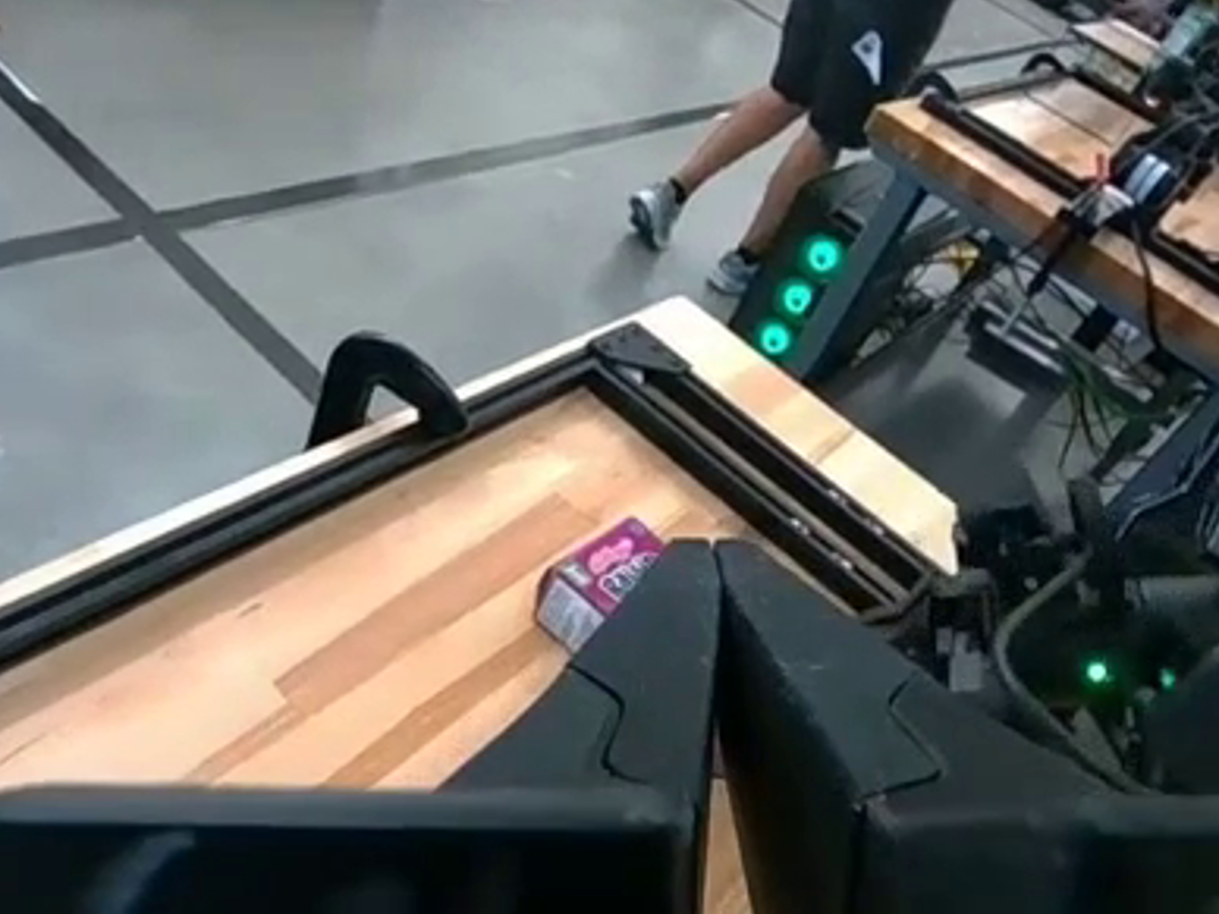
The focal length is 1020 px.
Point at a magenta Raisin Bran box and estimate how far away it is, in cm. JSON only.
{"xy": [592, 579], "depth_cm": 55.5}
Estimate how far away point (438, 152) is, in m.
2.79
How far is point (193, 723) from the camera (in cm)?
45.7
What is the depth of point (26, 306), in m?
1.82
